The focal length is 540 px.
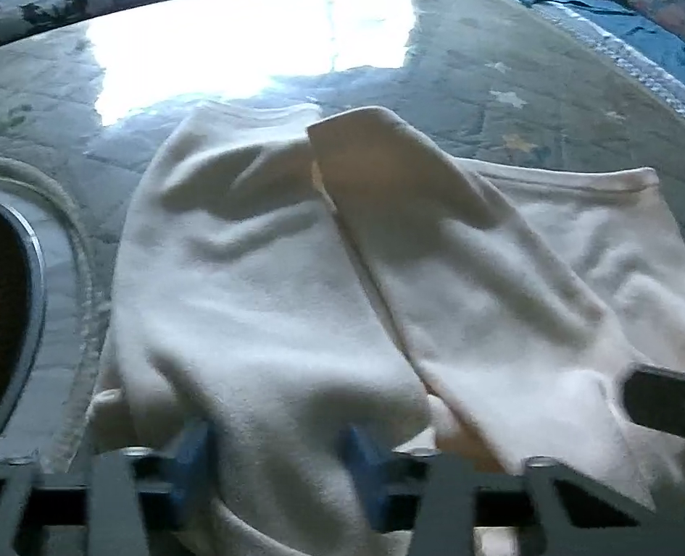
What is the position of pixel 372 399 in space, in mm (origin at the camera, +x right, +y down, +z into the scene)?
(10, 38, 165)

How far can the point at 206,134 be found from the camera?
26.8cm

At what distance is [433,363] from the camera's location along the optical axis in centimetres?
19.5

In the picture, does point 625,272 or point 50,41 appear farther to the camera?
point 50,41

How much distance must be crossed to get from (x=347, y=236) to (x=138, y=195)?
97 millimetres

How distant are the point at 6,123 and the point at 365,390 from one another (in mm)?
310

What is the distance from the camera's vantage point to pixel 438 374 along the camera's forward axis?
18.7 centimetres

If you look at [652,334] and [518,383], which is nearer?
[518,383]

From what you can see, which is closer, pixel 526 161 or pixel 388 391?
pixel 388 391

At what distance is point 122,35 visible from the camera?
0.400 m

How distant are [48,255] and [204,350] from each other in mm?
120

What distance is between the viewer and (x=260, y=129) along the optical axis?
0.288 meters

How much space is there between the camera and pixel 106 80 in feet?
1.130

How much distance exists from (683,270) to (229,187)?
0.239 metres

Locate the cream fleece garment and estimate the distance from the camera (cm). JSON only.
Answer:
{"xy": [277, 297], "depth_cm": 21.3}

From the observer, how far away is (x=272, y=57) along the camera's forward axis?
37.3 centimetres

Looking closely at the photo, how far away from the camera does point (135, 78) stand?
347 mm

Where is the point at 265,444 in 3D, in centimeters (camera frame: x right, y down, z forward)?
(-2.2, 4.8, 15.1)
